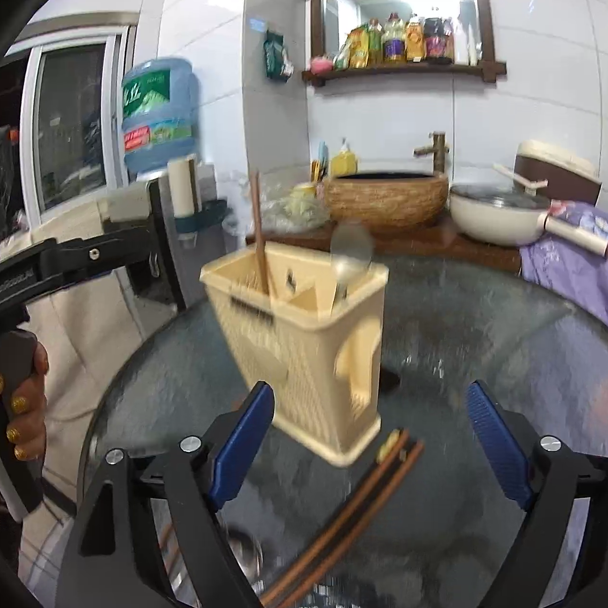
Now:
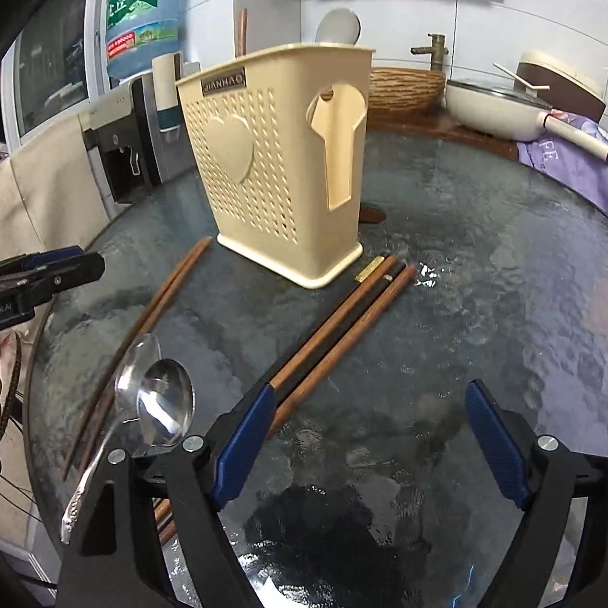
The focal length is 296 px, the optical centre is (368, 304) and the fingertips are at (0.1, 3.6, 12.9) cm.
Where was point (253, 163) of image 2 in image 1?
[287, 379]
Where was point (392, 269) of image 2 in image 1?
[405, 446]
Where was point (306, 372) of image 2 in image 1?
[337, 541]
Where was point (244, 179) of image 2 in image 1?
[279, 383]
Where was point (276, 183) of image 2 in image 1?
[308, 398]
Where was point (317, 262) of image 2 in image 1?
[344, 447]
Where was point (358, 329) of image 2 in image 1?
[379, 504]
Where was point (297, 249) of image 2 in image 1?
[327, 439]
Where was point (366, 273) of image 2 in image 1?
[385, 451]
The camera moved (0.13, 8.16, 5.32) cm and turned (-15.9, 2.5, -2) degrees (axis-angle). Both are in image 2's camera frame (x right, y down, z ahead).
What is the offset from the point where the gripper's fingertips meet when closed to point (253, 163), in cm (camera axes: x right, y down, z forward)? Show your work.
Match in image 1: (287, 379)
Lens distortion: too large to triangulate
Depth by eye ~ 15.7 cm
Right of the camera ~ -7.0 cm
Down from the camera ~ -8.7 cm
From the fingertips = (right, down, depth) - fingertips = (-7.0, -8.7, 15.7) - (0.1, 3.6, 12.9) = (-7.1, -12.3, 2.8) cm
Between the fingers? no
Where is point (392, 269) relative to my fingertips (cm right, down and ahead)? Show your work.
Match in image 1: (405, 446)
Lens distortion: too large to triangulate
Depth by eye ~ 21.4 cm
Right of the camera = (x - centre x) * depth / focal length = (392 - 368) * 21.4 / 296 = 1.7 cm
Down from the camera = (y - centre y) * depth / focal length = (269 - 304) * 21.4 / 296 = -2.5 cm
From the fingertips = (right, down, depth) - fingertips = (1.7, -2.5, 21.4) - (0.1, 3.6, 12.9) = (1.6, -6.1, 8.5) cm
Between the fingers? no
